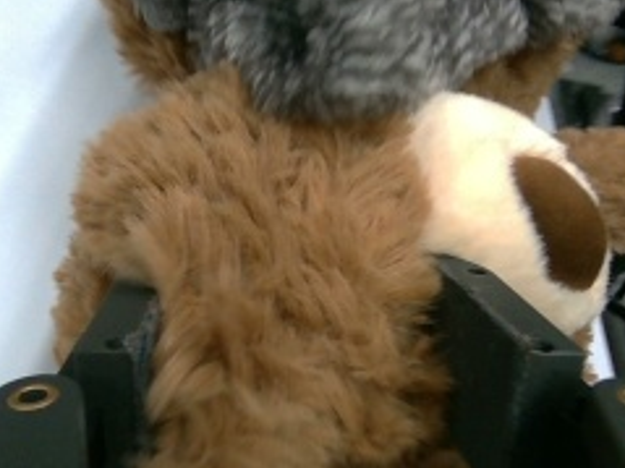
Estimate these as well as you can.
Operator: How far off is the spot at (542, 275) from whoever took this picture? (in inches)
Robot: Somewhere near 4.3 in.
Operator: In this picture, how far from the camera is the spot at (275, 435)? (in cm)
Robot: The camera is 7.6 cm from the spot at (275, 435).
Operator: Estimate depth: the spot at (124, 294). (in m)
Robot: 0.086 m from the camera.
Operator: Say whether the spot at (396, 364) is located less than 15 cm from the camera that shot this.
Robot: yes
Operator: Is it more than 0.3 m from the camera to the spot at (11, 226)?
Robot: no
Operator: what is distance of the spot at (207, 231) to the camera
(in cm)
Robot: Its depth is about 8.8 cm.
